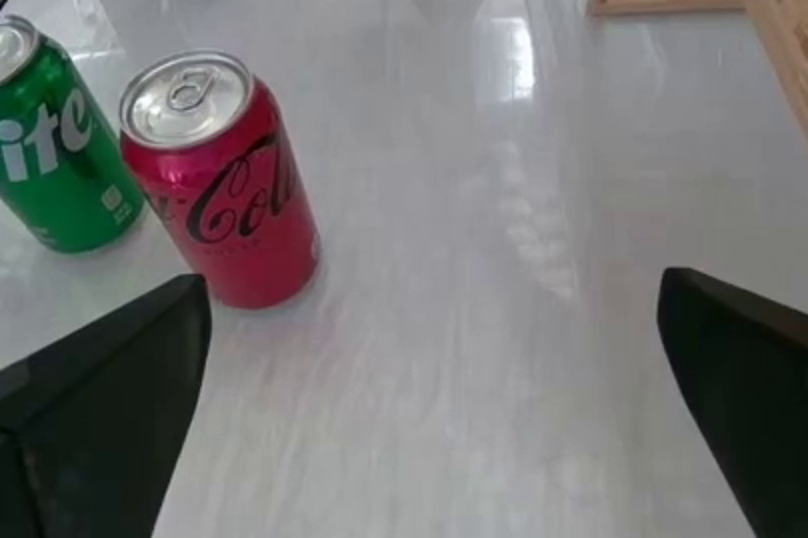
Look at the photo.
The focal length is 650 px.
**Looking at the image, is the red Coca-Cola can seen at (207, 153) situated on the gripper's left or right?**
left

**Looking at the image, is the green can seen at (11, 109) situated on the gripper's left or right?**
left

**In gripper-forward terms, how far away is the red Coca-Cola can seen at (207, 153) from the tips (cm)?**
13.7

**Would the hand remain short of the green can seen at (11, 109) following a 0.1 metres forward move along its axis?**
yes

